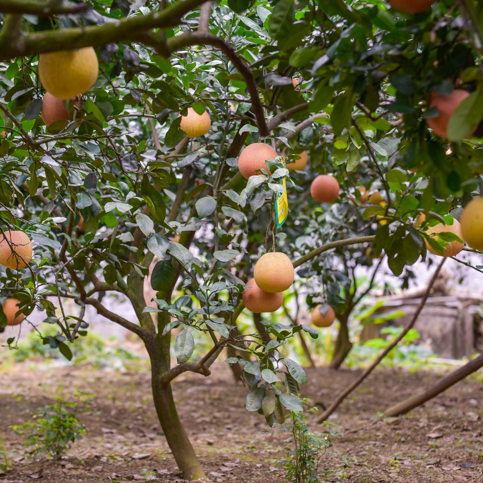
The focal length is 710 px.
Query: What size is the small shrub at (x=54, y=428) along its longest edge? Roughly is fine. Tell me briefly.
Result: Estimated 0.4 m.
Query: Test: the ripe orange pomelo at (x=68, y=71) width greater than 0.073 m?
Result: Yep
